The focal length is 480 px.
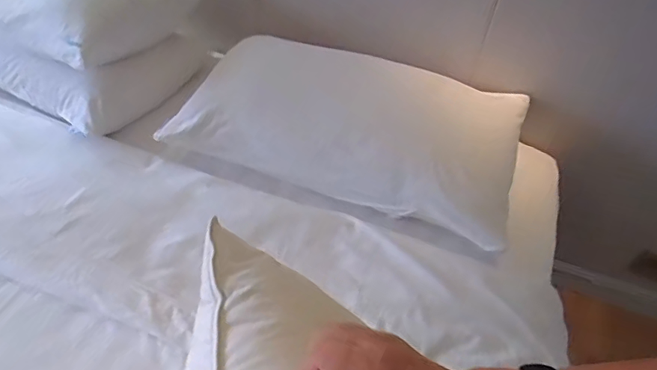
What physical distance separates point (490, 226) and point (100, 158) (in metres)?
0.834

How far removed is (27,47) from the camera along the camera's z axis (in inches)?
43.41

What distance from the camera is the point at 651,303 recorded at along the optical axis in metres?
1.486

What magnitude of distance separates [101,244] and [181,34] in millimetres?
644

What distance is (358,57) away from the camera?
45.02 inches

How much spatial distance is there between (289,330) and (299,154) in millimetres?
583

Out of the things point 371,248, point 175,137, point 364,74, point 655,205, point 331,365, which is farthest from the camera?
point 655,205

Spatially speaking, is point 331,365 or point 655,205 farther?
point 655,205

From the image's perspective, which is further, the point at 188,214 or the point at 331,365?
the point at 188,214

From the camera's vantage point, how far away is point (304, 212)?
97.5 cm

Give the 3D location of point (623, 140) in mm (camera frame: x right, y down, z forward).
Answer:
(768, -117, 1240)

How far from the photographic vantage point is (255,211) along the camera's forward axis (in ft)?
3.174

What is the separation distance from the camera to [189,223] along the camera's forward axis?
3.069ft

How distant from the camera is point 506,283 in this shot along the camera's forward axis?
2.958ft

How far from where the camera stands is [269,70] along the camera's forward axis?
1.087 meters

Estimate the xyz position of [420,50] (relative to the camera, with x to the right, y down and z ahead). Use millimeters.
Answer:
(295, -433, 1534)

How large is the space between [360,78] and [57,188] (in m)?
0.707

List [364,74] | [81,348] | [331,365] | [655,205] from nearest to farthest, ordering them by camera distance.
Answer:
[331,365]
[81,348]
[364,74]
[655,205]

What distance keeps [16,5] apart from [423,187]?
992 mm

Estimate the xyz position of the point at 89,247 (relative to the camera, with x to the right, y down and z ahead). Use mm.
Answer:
(-442, 115, 880)

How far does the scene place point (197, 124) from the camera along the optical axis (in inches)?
41.12

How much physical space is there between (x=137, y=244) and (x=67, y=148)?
0.324m

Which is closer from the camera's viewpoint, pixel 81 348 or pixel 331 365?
pixel 331 365
